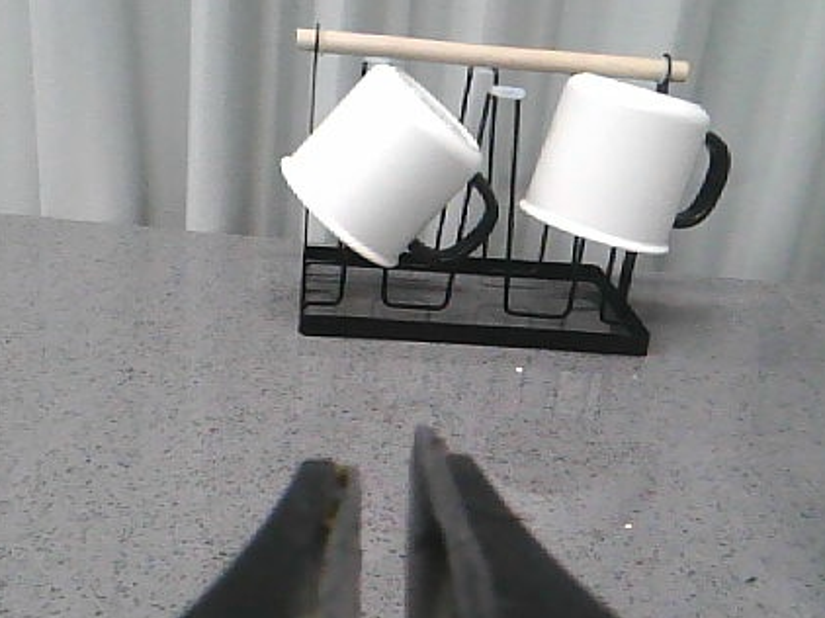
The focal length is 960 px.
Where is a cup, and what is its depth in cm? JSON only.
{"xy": [390, 155], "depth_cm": 53.6}
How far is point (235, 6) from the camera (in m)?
0.710
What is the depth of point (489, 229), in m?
0.599
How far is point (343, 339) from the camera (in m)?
0.608
